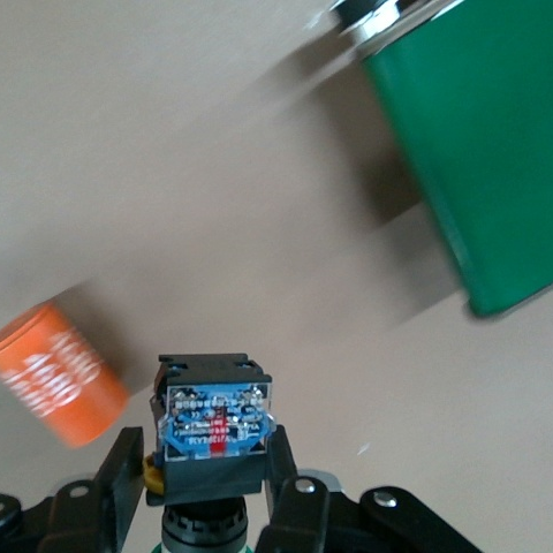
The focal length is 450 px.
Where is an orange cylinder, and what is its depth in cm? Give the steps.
Pixel: (39, 354)
Opposite edges: (25, 403), (90, 348)
Size in pixels = sqrt((90 - 25)^2 + (403 - 348)^2) = 85 px
Real size ≈ 4.7 cm
Depth = focal length * real size / size in pixels = 450 * 4.7 / 85 = 24.9 cm
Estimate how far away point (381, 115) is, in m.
0.265
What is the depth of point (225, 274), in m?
0.284
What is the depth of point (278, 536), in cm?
8.9
